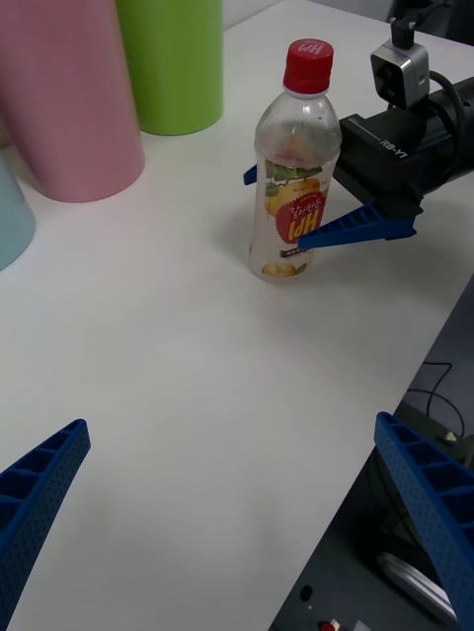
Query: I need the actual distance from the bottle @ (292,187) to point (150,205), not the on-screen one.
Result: Approx. 0.225 metres
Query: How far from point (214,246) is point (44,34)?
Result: Approx. 0.236 metres
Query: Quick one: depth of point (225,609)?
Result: Approx. 0.241 metres
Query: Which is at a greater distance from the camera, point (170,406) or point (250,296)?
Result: Point (250,296)
